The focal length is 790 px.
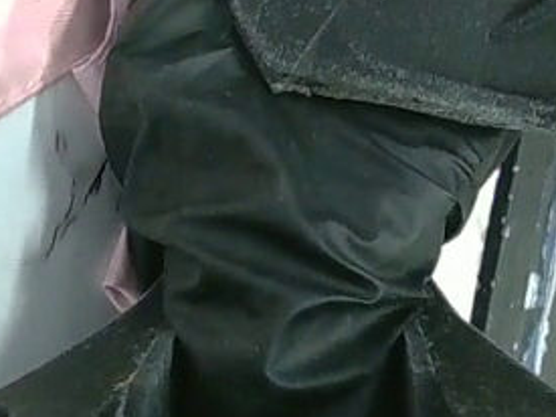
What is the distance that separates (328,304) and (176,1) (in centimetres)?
4.8

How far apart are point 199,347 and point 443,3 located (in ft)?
0.182

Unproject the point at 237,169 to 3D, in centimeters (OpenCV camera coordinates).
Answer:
(-0.5, -0.5, 10.9)

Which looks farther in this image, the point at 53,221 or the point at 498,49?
the point at 53,221

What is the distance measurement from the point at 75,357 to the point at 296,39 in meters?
0.048

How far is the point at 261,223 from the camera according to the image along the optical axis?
0.351 feet

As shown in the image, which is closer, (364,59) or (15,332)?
(364,59)

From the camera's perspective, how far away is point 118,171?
0.122 m

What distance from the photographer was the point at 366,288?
0.357 feet

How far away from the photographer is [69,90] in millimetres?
124

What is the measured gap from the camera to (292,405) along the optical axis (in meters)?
0.108

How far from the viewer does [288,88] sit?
107 mm

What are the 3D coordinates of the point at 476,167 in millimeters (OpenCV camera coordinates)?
(29, -6, 116)

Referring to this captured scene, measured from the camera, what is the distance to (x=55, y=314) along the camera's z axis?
0.130 meters

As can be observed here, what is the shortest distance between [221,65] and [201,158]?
13 mm

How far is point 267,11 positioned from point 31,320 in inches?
2.39

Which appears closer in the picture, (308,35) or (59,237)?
(308,35)

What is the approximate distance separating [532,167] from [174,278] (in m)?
0.249

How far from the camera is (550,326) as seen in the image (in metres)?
0.379

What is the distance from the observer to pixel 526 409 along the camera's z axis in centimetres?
7.5

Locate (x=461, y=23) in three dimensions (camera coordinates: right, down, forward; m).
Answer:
(0.024, -0.024, 0.100)
